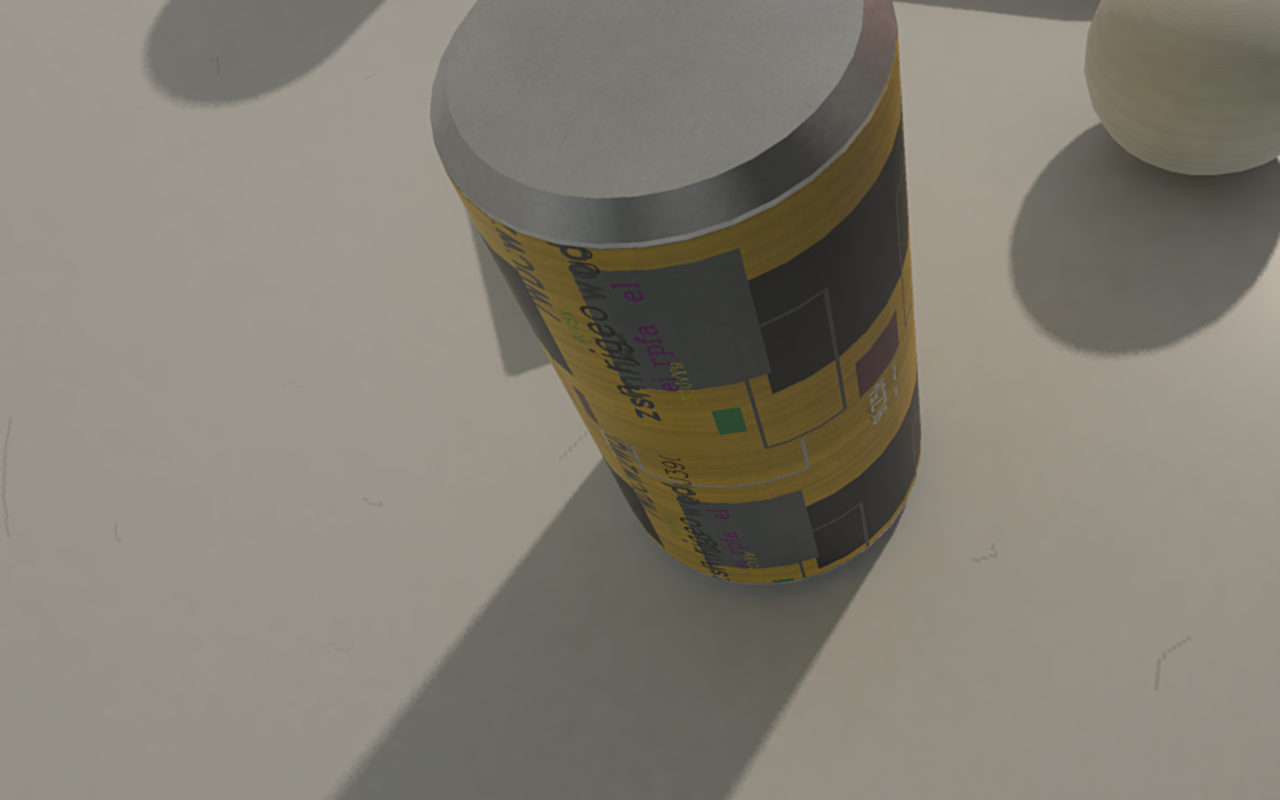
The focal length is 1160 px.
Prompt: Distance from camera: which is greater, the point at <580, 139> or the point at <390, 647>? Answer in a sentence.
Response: That would be the point at <390, 647>.

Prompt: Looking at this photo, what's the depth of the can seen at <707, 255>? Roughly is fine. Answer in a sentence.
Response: Its depth is about 0.15 m.

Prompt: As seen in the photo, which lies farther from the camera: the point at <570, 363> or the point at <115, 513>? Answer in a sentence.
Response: I think the point at <115, 513>.

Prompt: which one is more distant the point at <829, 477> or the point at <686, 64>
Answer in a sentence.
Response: The more distant is the point at <829, 477>.

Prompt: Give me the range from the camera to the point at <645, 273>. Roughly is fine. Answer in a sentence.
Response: I'd say 0.15 m.

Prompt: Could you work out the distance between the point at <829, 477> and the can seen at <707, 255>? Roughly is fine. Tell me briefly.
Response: Straight line: 0.07 m.

